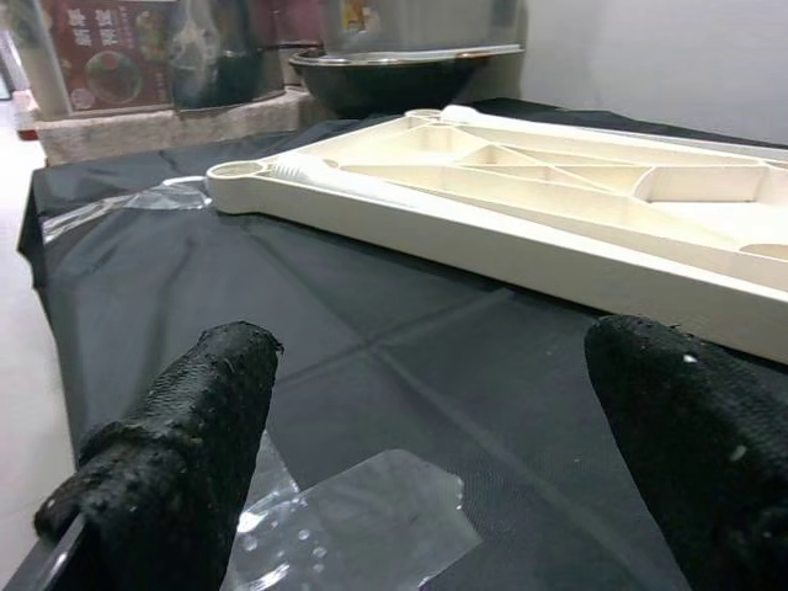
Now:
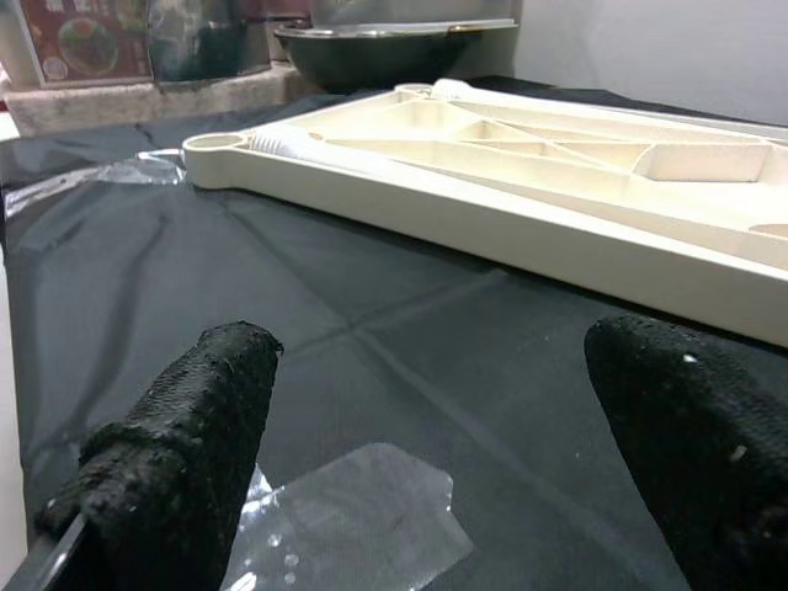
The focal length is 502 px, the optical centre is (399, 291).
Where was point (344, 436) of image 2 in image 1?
[363, 443]
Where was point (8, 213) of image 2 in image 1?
[46, 239]
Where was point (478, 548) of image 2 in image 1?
[486, 542]
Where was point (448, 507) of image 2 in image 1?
[459, 506]
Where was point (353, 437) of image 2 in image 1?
[372, 444]
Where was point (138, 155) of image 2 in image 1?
[164, 183]
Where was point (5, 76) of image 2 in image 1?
[35, 106]
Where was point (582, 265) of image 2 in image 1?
[583, 284]
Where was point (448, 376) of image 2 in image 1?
[458, 388]
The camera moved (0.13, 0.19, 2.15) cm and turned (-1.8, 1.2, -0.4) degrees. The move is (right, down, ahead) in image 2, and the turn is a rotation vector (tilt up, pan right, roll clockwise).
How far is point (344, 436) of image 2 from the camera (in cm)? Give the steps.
In image 1: (363, 443)
Lens distortion: small
Without the rotation = (363, 443) rotated by (1.8, -1.2, 0.4) degrees = (352, 426)
Disparity in y = 426 - 436 = -10 px
Pixels from centre = 426 - 291 = 135 px
Depth = (focal length · move down - pixels from centre · move ahead) / disparity = (502 · 0.19 - 135 · 2.15) / (-10) = (95.38 - 290.25) / (-10) = -194.87 / (-10) = 19.5 cm
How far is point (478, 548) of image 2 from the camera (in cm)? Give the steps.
In image 1: (486, 542)
Lens distortion: small
Without the rotation = (486, 542) rotated by (1.8, -1.2, 0.4) degrees = (472, 522)
Disparity in y = 522 - 548 = -26 px
Pixels from centre = 522 - 291 = 231 px
Depth = (focal length · move down - pixels from centre · move ahead) / disparity = (502 · 0.19 - 231 · 2.15) / (-26) = (95.38 - 496.65) / (-26) = -401.27 / (-26) = 15.4 cm
